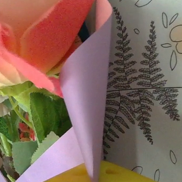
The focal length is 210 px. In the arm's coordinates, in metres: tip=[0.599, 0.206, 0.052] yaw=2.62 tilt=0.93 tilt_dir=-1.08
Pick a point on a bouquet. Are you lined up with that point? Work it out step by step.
Bouquet: at (81, 87)
Spot straight below the gripper: (137, 156)
Error right in the image ~ 0.010 m (measured parallel to the ground, though from here the point appears left of the landing spot)
Error up in the image ~ 0.037 m
Image right, in the arm's axes = (cos(yaw), sin(yaw)) = (cos(2.62), sin(2.62)) = (-0.867, 0.498)
Image up, in the arm's axes = (-sin(yaw), cos(yaw)) = (-0.498, -0.867)
Move = error right * image right + error up * image up = 0.010 * (-0.867, 0.498) + 0.037 * (-0.498, -0.867) = (-0.027, -0.027) m
New position = tip + move = (0.599, 0.206) + (-0.027, -0.027) = (0.572, 0.179) m
Length of the move = sqrt((-0.027)**2 + (-0.027)**2) = 0.038 m
Lined up (within 0.02 m)? 0.038 >= 0.02, so no
